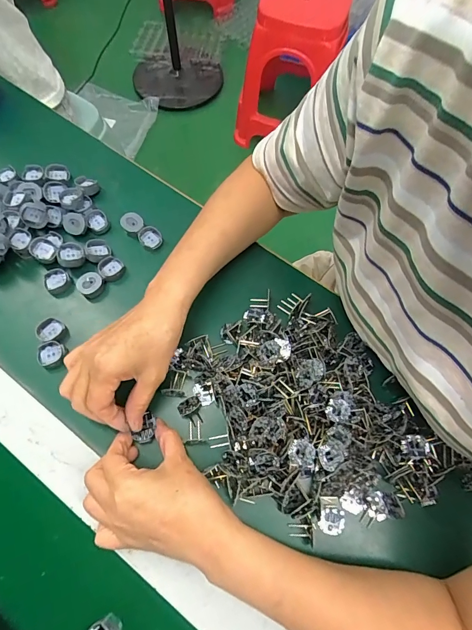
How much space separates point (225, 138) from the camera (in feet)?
5.284

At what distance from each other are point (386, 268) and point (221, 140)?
1503 millimetres

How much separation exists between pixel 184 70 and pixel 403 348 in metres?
1.702

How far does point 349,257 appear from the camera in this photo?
1.167 feet

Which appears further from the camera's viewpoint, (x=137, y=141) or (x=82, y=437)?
(x=137, y=141)

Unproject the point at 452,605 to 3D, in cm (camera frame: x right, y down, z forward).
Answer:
(16.6, 22.2, 27.5)

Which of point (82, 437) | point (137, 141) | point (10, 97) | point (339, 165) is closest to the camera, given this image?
point (339, 165)

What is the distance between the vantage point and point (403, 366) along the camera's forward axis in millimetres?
321

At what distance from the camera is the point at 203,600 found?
316 millimetres

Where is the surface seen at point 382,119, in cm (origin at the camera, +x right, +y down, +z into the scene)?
(9.9, -13.2, 24.2)

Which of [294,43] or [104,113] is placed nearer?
[294,43]

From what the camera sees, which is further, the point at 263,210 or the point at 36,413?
the point at 263,210

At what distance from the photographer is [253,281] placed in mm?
429

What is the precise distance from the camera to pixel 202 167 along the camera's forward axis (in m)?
1.569

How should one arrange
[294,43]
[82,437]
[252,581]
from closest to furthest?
1. [252,581]
2. [82,437]
3. [294,43]

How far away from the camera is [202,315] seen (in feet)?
1.340

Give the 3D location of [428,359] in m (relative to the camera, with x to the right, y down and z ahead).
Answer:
(0.163, 0.037, 0.304)

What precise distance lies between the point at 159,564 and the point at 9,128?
0.568m

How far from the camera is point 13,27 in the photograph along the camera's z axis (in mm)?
666

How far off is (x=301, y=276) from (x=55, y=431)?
1.038ft

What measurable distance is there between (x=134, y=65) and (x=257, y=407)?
1.765 metres

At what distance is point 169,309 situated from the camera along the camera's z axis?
1.075 ft

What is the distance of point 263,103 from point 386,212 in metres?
1.500
